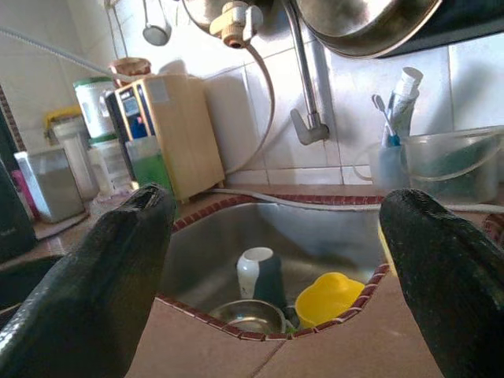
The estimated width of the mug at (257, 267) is 3.0 inches.
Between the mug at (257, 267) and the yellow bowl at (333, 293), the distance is 5.0 inches.
